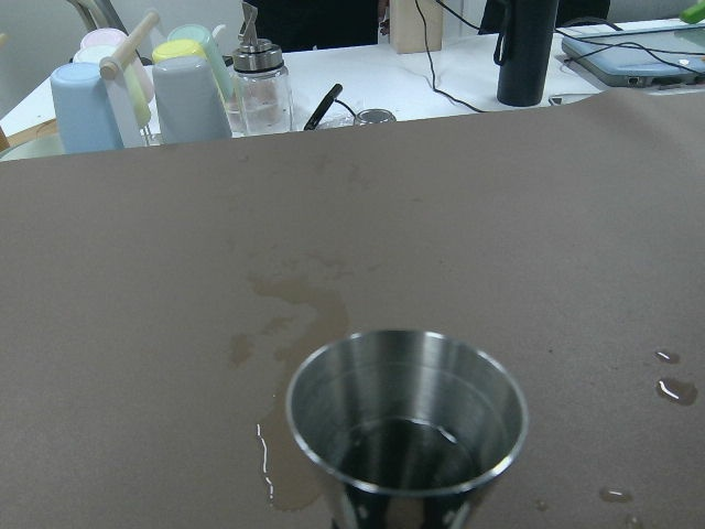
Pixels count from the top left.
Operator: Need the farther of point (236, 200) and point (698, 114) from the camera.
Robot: Point (698, 114).
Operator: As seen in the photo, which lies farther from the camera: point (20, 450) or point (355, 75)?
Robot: Point (355, 75).
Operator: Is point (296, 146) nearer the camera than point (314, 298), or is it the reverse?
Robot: Point (314, 298).
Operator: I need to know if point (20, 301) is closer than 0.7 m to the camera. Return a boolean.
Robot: True
